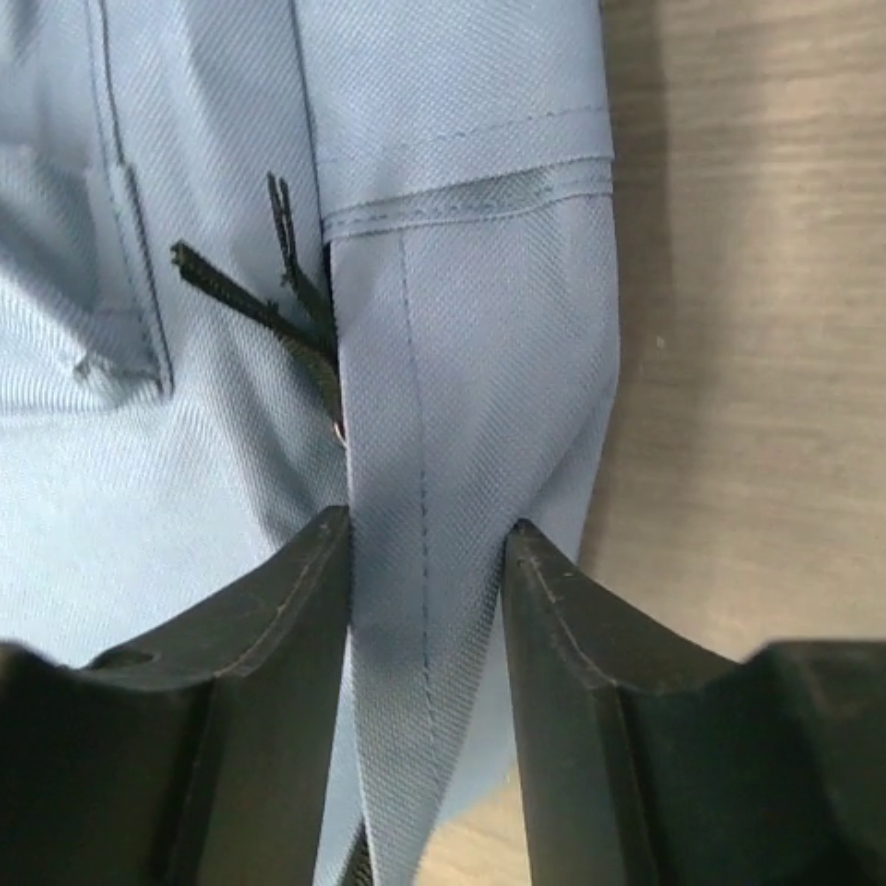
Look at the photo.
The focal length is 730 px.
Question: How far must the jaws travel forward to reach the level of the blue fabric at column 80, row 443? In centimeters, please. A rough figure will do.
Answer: 2 cm.

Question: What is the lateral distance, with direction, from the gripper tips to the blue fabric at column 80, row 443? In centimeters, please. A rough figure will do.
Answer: 8 cm to the left.

